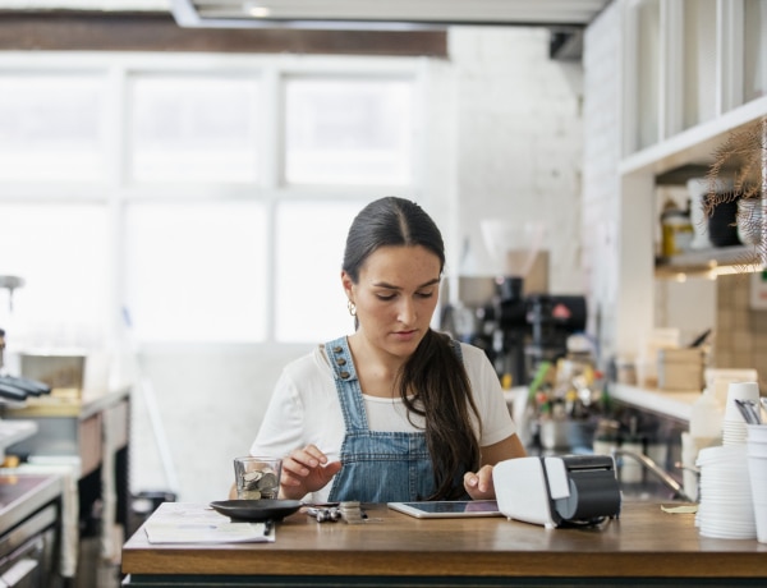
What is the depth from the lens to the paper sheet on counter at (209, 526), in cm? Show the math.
Edges: (143, 524), (274, 524)
Physical size across the view ≈ 23.2 cm
Apparent size = 274 − 143 = 131 px
Focal length ≈ 1150 px
Depth = focal length × physical size ÷ apparent size = 1150 × 23.2 ÷ 131 = 203.7 cm
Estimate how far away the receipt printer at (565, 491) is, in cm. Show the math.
Edges: (495, 494), (620, 489)
Physical size across the view ≈ 22.6 cm
Apparent size = √((620 − 495)² + (494 − 489)²) = 125 px
Depth = focal length × physical size ÷ apparent size = 1150 × 22.6 ÷ 125 = 207.9 cm
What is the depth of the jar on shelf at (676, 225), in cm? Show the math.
Edges: (668, 199), (670, 256)
Physical size across the view ≈ 24.0 cm
Apparent size = √((670 − 668)² + (256 − 199)²) = 57 px
Depth = focal length × physical size ÷ apparent size = 1150 × 24.0 ÷ 57 = 484.2 cm
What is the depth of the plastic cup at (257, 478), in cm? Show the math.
Edges: (235, 477), (280, 477)
Physical size across the view ≈ 8.8 cm
Apparent size = 280 − 235 = 45 px
Depth = focal length × physical size ÷ apparent size = 1150 × 8.8 ÷ 45 = 224.9 cm
